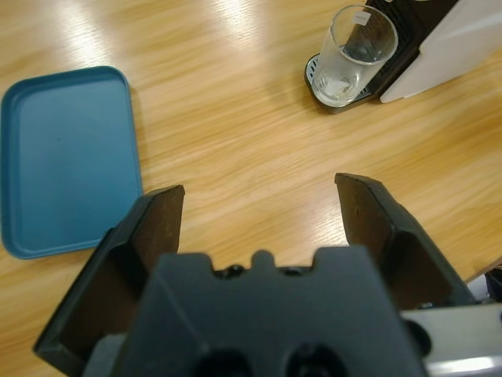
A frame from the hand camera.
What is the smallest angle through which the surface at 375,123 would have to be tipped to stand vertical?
90 deg.

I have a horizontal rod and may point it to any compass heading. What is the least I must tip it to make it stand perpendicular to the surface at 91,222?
90 deg.

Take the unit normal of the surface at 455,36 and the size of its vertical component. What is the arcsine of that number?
1 deg.

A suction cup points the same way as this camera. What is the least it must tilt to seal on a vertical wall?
76 deg.

